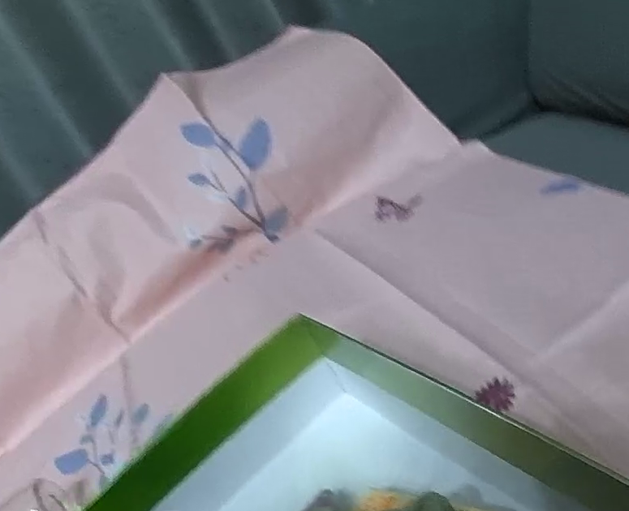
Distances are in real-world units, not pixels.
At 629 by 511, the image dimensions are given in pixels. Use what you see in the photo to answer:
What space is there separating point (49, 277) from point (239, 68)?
0.353m

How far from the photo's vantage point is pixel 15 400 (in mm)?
547

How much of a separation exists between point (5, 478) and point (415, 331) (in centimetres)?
49.3

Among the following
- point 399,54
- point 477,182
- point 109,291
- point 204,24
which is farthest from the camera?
point 204,24

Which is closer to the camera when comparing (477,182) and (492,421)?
(492,421)

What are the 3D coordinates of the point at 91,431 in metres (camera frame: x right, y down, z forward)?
(-0.225, 0.160, 0.440)

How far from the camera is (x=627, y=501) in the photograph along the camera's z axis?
0.126 m

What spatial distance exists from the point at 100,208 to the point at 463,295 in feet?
1.456

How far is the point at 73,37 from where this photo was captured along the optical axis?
881 mm

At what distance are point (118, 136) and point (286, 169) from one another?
0.228 metres

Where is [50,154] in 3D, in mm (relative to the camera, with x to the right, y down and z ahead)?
(-533, -236, 919)

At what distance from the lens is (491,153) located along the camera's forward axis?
0.556 meters

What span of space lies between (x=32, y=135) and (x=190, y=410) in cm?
88.2

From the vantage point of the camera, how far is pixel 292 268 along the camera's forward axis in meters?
0.499

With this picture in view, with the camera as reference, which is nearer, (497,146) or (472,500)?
(472,500)

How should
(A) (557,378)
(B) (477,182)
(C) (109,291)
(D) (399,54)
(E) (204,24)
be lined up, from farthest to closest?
(E) (204,24) > (D) (399,54) > (C) (109,291) > (B) (477,182) > (A) (557,378)

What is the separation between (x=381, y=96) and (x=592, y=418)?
1.579ft

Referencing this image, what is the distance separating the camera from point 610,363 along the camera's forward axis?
0.821 ft

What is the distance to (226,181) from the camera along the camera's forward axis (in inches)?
22.24

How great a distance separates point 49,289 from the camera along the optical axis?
21.94 inches

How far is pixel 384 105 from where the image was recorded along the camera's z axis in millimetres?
609

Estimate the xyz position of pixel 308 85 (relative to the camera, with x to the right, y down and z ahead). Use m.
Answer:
(-0.011, -0.212, 0.597)

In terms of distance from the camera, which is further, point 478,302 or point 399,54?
point 399,54
